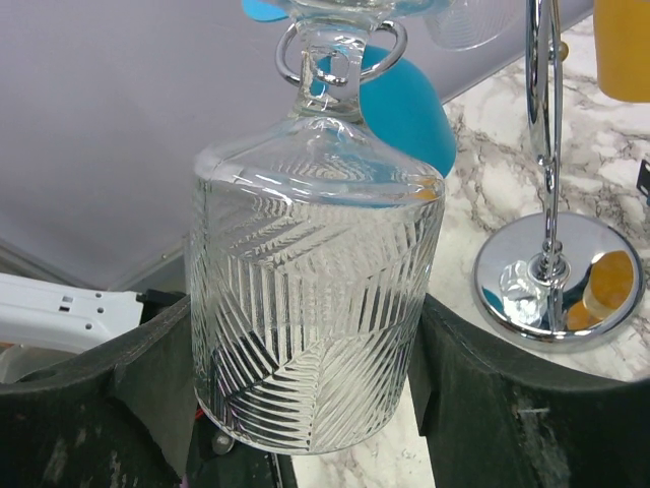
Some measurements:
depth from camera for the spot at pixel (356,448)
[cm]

~38.6 cm.

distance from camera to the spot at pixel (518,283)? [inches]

~15.5 in.

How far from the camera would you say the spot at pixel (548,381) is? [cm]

~6.4 cm.

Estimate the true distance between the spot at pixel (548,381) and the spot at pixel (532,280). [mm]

~360 mm.

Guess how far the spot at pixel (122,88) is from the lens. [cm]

~51.7 cm.

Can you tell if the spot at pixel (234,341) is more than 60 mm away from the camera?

Yes.

